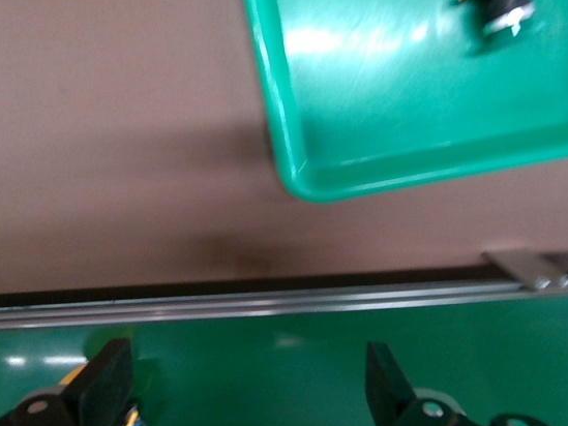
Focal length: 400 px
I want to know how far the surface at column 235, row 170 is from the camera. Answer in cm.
Around 30.8 cm

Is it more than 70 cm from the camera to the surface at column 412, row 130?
No

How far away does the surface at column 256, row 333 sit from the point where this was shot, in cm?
Around 27.1 cm

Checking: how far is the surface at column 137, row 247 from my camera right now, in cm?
Around 33.0 cm

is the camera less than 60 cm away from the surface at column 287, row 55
Yes

